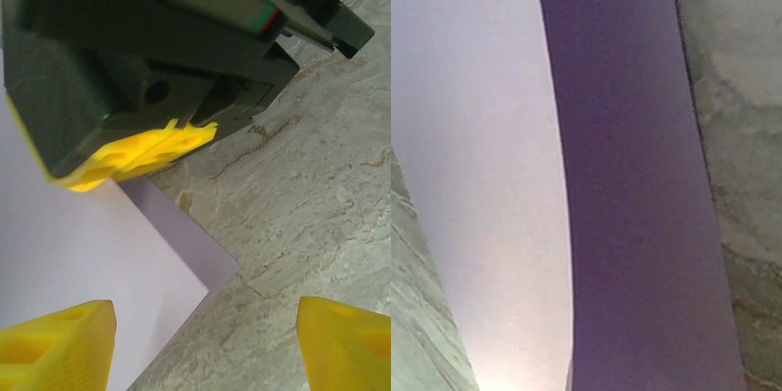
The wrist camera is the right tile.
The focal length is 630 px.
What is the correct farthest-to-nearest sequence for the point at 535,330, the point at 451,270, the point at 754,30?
1. the point at 451,270
2. the point at 535,330
3. the point at 754,30

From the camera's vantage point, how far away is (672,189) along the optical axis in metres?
0.081

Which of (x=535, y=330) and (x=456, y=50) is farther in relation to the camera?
(x=535, y=330)

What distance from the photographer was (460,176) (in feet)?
0.440

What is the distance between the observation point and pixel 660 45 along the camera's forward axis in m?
0.074

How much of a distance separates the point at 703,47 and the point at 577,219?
0.105 feet

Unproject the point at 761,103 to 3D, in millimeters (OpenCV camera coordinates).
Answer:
(19, -10, 67)

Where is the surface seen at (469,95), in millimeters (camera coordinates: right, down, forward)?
(-22, -19, 116)

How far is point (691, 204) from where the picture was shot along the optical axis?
80 mm

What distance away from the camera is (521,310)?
13.6 cm

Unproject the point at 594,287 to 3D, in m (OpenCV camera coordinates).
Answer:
(0.001, 0.014, 0.091)

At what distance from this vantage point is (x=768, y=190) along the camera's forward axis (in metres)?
0.071

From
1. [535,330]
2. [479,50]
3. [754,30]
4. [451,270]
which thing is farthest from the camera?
[451,270]

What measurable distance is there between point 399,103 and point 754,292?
100 mm

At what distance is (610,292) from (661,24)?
3.9 cm

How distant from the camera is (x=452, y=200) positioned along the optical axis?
0.143m

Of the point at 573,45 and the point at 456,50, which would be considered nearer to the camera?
the point at 573,45

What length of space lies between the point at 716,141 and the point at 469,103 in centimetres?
5.7

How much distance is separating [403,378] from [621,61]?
23.8cm

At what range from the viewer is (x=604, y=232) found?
0.089 metres

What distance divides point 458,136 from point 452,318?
7.5cm

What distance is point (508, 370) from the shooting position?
6.25 inches
